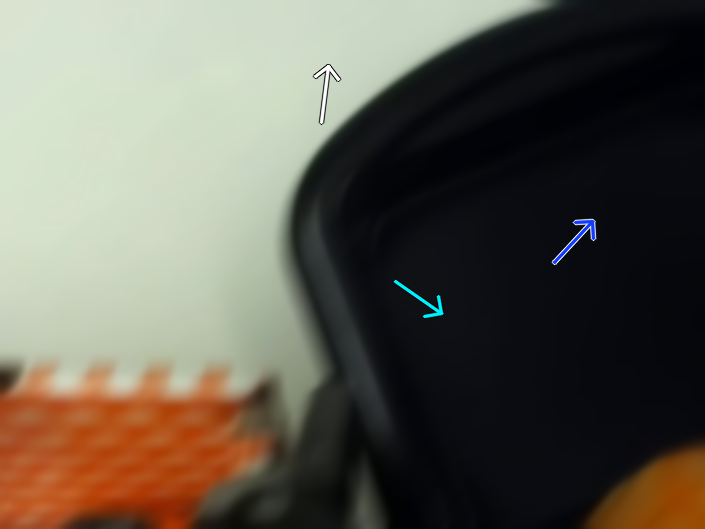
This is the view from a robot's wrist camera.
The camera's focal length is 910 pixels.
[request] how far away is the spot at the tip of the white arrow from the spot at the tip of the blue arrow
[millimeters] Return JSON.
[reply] {"estimate_mm": 98}
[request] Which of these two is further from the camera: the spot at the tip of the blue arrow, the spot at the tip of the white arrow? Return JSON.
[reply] {"estimate": "spot at the tip of the white arrow"}
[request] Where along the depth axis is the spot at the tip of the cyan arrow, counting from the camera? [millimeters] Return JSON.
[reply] {"estimate_mm": 254}
